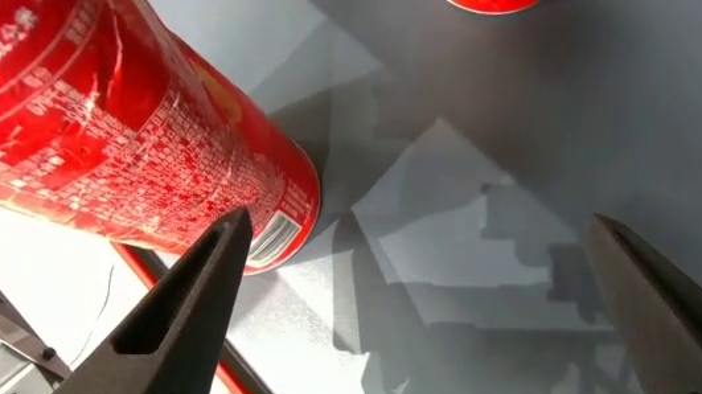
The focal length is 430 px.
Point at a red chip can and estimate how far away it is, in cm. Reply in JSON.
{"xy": [124, 146], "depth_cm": 9.3}
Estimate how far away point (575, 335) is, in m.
0.188
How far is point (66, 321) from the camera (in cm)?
37.5
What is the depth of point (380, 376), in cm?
18.9
